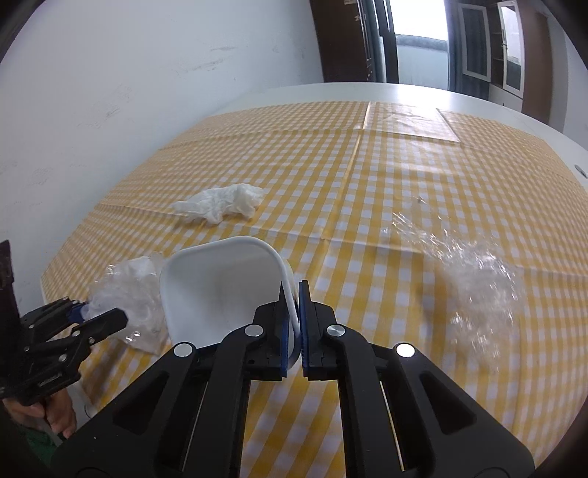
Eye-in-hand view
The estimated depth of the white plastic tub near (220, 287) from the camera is 0.126 metres.
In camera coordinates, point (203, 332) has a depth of 0.116 metres.
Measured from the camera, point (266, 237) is 0.224 metres away.
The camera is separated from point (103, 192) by 0.478 metres.
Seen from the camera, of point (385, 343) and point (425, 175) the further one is point (425, 175).
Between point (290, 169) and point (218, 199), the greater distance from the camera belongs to point (290, 169).
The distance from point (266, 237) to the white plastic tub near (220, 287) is 0.103 metres.
